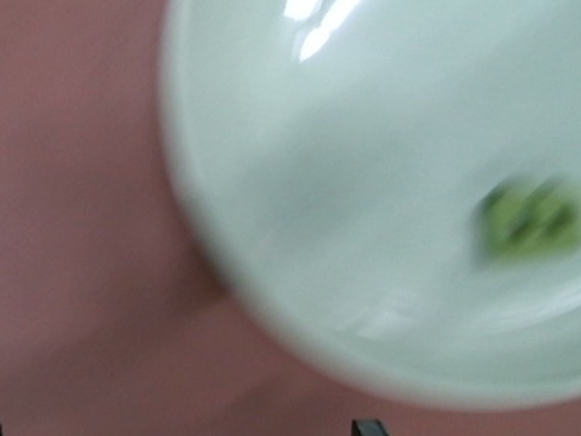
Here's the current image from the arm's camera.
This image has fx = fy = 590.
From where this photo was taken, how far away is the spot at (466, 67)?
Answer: 7.5in
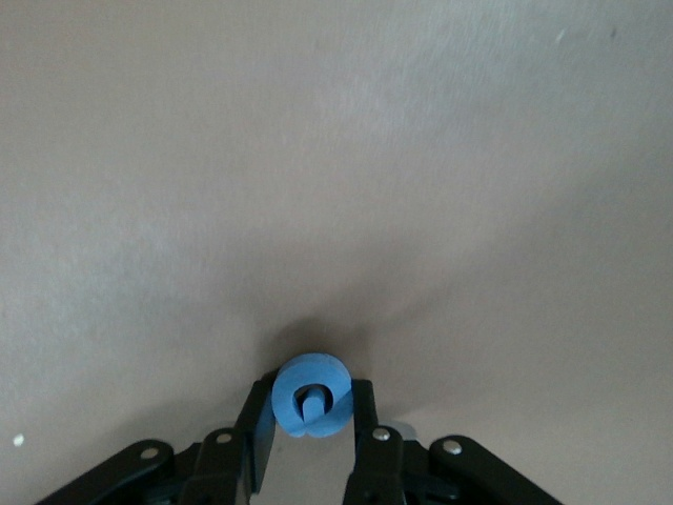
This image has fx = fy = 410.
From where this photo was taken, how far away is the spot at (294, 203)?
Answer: 5.8in
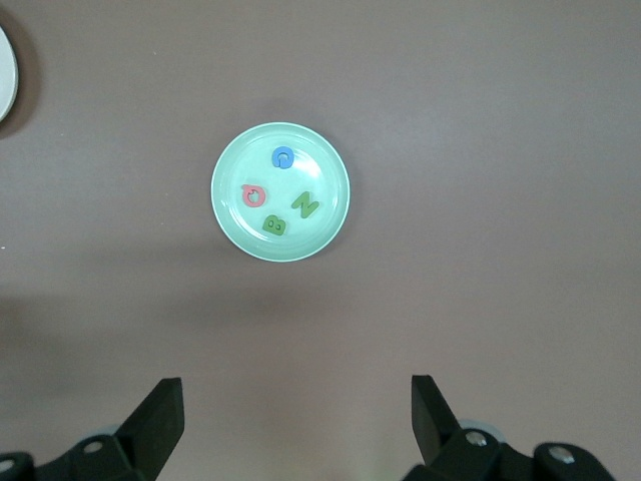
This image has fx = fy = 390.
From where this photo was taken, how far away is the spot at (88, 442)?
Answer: 4.1in
